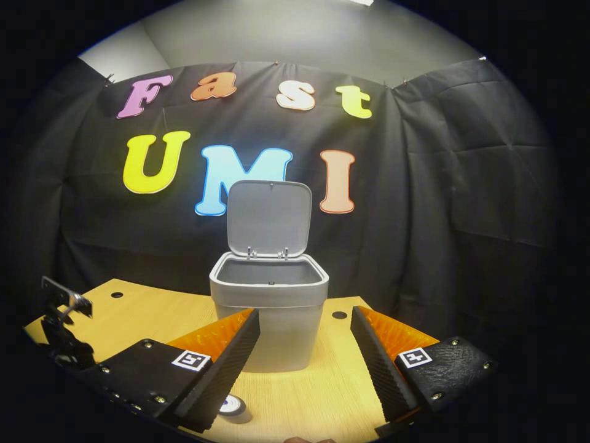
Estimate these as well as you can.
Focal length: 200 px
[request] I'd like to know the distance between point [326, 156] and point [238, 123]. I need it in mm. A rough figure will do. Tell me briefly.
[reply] It comes to 409 mm.
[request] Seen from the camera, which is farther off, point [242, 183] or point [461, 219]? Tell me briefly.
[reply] It would be point [461, 219].
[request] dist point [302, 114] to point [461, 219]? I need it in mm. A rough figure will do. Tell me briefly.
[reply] roughly 867 mm
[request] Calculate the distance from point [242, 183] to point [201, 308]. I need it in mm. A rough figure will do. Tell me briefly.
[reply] They're about 487 mm apart.
